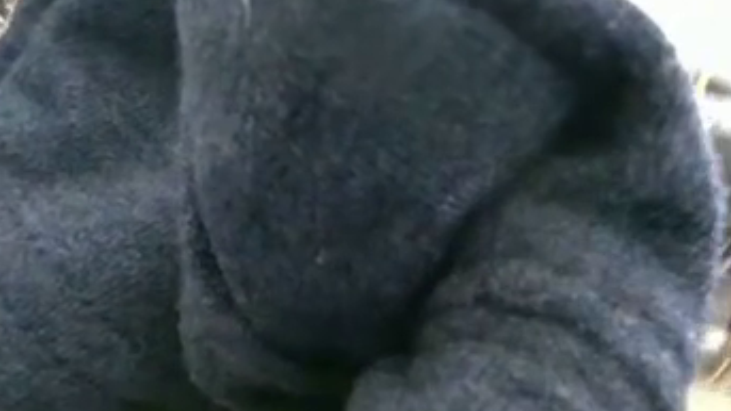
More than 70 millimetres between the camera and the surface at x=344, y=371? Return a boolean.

true

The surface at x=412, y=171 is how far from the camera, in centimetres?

8.1 centimetres

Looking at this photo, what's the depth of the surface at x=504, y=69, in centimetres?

7.9 centimetres

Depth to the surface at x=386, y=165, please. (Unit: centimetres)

8.1 centimetres

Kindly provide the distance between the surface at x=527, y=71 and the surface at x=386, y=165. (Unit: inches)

0.7 inches

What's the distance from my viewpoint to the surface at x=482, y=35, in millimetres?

78 millimetres

